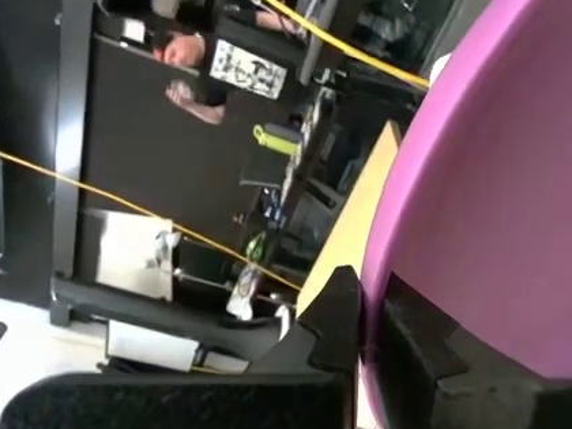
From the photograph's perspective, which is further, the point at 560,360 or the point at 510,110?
the point at 560,360

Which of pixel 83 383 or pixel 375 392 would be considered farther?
pixel 375 392

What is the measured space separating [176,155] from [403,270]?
3330mm

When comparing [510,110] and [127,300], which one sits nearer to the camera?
[510,110]

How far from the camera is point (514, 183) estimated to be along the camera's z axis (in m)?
0.118

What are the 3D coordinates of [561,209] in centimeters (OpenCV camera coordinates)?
(8.4, -0.2, 12.8)

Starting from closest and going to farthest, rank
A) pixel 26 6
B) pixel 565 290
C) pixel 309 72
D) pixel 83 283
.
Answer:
pixel 565 290 < pixel 309 72 < pixel 83 283 < pixel 26 6

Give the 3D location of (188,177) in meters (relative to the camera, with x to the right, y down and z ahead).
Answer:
(-0.721, -0.274, 3.360)

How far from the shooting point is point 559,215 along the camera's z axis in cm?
12.9

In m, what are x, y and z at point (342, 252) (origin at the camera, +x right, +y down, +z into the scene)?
(0.160, 0.107, 1.228)

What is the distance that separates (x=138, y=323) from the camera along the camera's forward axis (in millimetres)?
2023

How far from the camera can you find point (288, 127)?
2.191 meters

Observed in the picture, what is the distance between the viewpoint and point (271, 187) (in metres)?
2.509

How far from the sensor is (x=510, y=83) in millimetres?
97

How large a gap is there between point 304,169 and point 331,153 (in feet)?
3.022

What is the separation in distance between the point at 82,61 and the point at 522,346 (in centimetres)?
338.2

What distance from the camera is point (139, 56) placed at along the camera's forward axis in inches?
119.70

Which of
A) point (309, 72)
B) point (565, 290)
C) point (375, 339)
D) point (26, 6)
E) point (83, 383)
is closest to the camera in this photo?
point (83, 383)

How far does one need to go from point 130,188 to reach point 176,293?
1.009 metres

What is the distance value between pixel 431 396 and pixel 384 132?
1174 millimetres

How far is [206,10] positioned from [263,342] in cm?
199.3

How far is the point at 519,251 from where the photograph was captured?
0.131 meters

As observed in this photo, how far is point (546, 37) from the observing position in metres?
0.092
